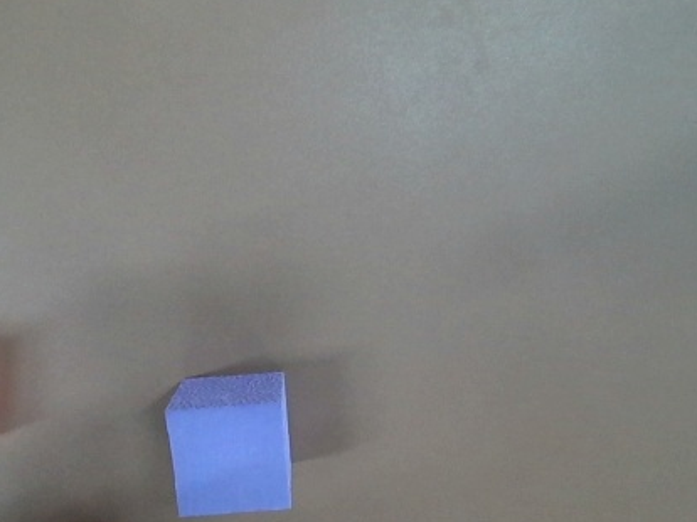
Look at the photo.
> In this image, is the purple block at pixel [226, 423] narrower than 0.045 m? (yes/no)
No
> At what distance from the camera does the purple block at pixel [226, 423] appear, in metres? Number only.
0.334
